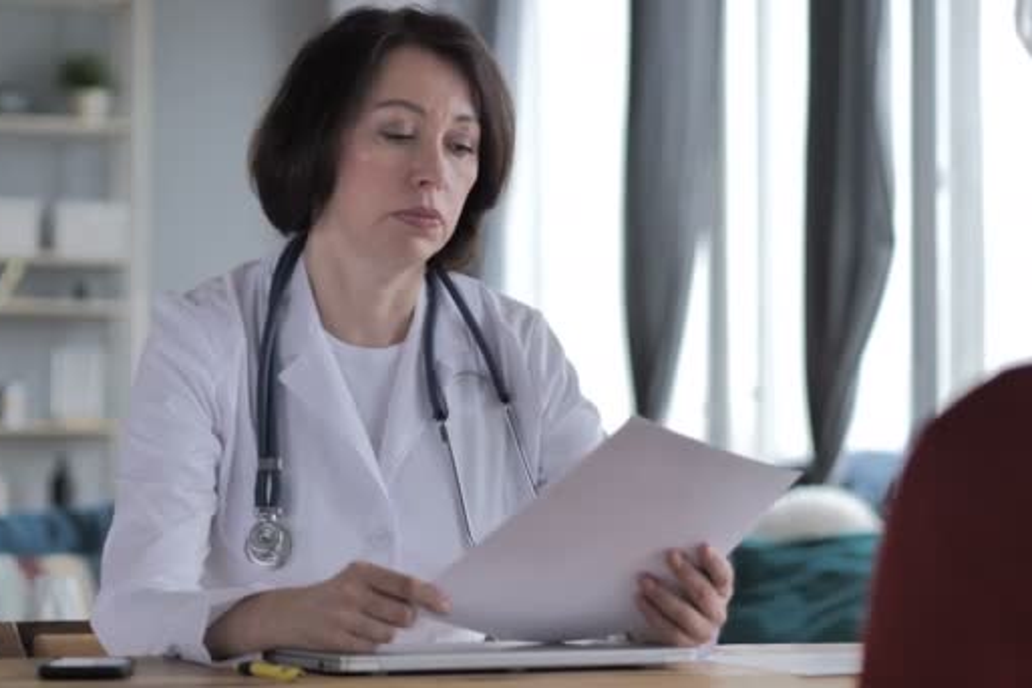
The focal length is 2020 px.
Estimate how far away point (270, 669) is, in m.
1.692
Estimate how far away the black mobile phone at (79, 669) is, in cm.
167.4
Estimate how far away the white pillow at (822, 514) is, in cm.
394.7
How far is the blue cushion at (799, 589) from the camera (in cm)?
367.4
